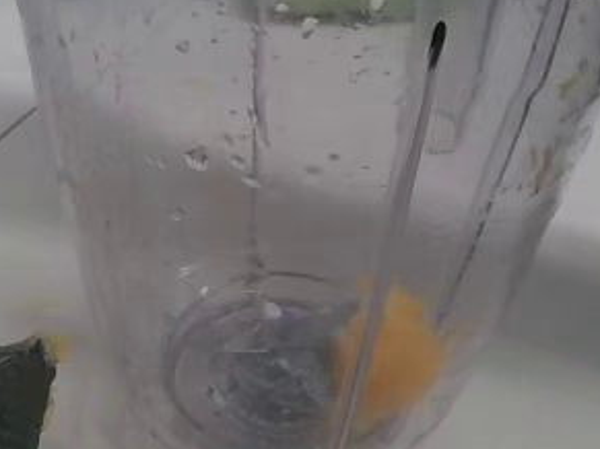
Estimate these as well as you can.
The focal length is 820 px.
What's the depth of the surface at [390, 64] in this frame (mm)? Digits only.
113
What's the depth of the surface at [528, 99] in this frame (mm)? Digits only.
129
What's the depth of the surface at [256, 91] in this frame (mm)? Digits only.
116
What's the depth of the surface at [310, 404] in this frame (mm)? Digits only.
181
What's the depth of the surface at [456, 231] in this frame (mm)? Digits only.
144
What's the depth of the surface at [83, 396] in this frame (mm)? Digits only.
246
